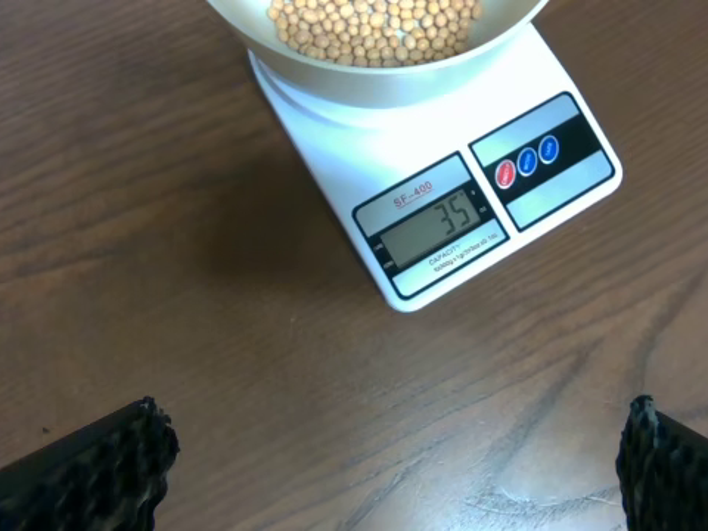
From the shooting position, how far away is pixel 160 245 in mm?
274

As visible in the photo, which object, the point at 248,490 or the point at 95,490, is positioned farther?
the point at 248,490

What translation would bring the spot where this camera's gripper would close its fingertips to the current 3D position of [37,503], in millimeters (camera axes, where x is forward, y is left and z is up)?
(-26, 51, 2)

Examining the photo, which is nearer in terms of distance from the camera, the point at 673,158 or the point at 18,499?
the point at 18,499

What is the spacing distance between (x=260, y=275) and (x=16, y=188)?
5.72 inches

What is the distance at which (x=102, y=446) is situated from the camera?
0.08 metres

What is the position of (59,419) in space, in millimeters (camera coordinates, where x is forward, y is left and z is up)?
(259, 150, -79)

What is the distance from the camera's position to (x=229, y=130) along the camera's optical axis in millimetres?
284

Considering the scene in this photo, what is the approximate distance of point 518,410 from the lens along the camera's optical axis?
0.25 meters

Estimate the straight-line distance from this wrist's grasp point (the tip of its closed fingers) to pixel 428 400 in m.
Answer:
0.16

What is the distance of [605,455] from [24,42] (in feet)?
1.33

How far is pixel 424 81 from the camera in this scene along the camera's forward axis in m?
0.20

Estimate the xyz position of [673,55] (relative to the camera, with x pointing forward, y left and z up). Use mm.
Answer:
(281, -201, 133)

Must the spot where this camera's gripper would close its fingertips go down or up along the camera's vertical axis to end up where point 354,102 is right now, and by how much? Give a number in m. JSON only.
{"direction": "up", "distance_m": 0.109}

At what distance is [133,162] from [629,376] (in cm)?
30.1

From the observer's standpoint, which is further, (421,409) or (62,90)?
(62,90)

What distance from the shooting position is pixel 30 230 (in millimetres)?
279

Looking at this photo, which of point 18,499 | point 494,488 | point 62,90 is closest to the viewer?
point 18,499

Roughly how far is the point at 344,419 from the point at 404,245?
9.6cm

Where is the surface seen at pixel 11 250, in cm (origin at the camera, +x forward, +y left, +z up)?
(27.7, 18.5, 0.8)

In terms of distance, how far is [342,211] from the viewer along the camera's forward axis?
25.1 cm

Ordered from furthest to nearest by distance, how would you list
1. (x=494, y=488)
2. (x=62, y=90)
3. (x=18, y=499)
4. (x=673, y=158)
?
(x=62, y=90)
(x=673, y=158)
(x=494, y=488)
(x=18, y=499)

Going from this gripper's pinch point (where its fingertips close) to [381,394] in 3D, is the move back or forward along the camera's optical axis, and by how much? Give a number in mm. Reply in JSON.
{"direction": "forward", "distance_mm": 158}

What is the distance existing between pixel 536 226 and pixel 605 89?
0.350 ft

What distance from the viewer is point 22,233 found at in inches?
10.97

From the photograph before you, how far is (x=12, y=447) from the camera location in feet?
0.85

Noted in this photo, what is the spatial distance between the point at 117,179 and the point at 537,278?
24.2 cm
